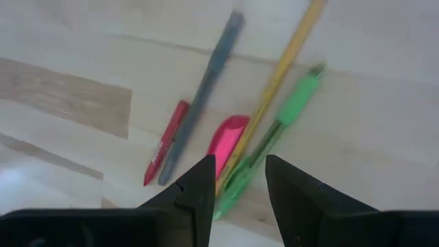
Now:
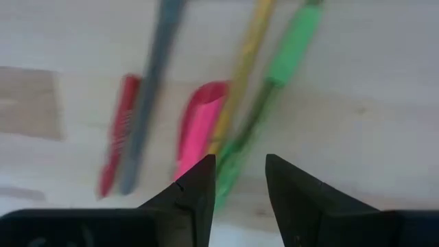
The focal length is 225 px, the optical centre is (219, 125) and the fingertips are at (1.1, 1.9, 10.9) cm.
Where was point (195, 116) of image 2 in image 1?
[222, 137]
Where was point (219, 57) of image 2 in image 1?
[245, 98]
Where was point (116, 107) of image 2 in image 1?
[169, 121]
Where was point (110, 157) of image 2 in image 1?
[157, 156]
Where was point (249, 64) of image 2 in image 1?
[265, 106]
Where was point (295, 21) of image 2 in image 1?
[301, 83]
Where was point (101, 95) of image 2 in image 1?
[160, 111]
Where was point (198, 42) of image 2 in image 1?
[233, 86]
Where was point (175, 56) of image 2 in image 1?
[216, 93]
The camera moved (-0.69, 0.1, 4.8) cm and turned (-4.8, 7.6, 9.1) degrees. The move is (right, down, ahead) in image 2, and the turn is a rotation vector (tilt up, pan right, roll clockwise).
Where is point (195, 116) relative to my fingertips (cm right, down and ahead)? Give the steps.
In image 1: (222, 137)
Lens distortion: small
Corrected for the turn = (222, 137) rotated by (4.8, -7.6, -9.1) degrees = (193, 120)
Shift in y = 120 - 116 = 4 px, too small to triangulate
Depth by eye ~ 12.3 cm
Right of the camera = (x - centre x) * depth / focal length = (195 - 219) * 12.3 / 225 = -1.3 cm
Down from the camera = (y - centre y) * depth / focal length = (116 - 125) * 12.3 / 225 = -0.5 cm
Offset = (right, down, depth) - fingertips = (-1.3, -0.5, 12.3) - (1.1, 1.9, 10.9) = (-2.4, -2.4, 1.4) cm
Between the fingers? no
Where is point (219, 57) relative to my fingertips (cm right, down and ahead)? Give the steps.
In image 1: (245, 98)
Lens distortion: small
Corrected for the turn = (245, 98) rotated by (4.8, -7.6, -9.1) degrees = (209, 77)
Shift in y = 77 - 57 = 20 px
Pixels from centre = 77 - 125 = -48 px
Depth = (focal length * move down - pixels from centre * move ahead) / shift = (225 * 0.1 - (-48) * 4.8) / 20 = (22.5 - (-230.4)) / 20 = 252.9 / 20 = 12.6 cm
Right of the camera = (x - centre x) * depth / focal length = (219 - 219) * 12.6 / 225 = 0.0 cm
Down from the camera = (y - centre y) * depth / focal length = (57 - 125) * 12.6 / 225 = -3.8 cm
Offset = (right, down, depth) - fingertips = (0.0, -3.8, 12.6) - (1.1, 1.9, 10.9) = (-1.1, -5.7, 1.7) cm
Between the fingers? no
